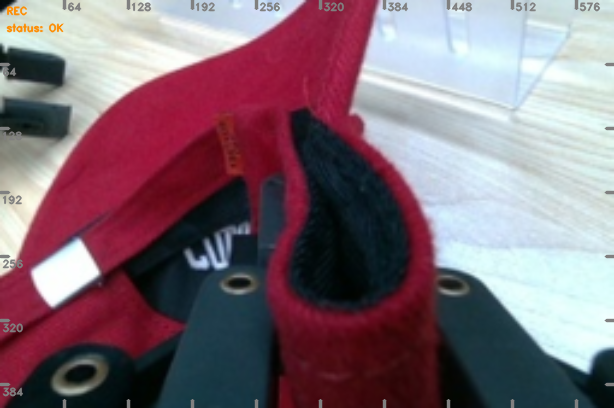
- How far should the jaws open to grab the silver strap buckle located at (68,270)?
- 2.9 cm
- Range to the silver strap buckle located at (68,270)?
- 21.4 cm
